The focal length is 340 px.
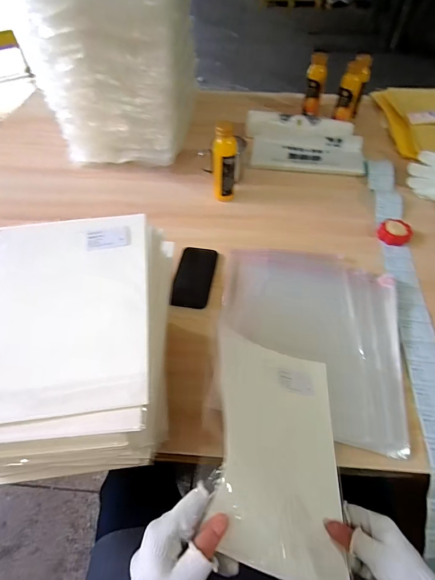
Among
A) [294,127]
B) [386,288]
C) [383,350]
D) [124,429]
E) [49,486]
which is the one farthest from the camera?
[49,486]

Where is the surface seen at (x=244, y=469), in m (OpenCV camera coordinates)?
(0.037, 0.243, 0.463)

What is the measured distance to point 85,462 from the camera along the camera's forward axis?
1.300ft

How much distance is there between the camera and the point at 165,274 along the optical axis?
0.55 metres

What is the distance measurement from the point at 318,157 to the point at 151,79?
1.480 feet

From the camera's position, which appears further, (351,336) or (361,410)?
(351,336)

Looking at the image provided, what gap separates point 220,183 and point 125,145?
0.935 feet

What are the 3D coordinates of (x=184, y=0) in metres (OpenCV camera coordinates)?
(-0.080, -0.694, 0.817)

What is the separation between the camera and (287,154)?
2.975 feet

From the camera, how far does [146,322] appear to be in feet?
1.30

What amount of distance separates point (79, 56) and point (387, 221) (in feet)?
2.37

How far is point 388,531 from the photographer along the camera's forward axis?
397mm

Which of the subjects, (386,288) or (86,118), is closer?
(386,288)

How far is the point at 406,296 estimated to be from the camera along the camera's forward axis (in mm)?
629

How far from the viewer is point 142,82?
728 mm

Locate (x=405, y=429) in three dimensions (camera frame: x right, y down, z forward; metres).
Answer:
(0.274, 0.204, 0.498)

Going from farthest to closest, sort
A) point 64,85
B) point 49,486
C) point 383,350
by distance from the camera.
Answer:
point 49,486
point 64,85
point 383,350

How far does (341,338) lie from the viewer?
0.59m

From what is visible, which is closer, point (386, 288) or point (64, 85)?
point (386, 288)

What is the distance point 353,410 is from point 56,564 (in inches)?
42.29

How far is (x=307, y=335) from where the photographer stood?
60.3 centimetres

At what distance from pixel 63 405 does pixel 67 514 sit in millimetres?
1033

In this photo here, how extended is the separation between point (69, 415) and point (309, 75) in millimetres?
1037
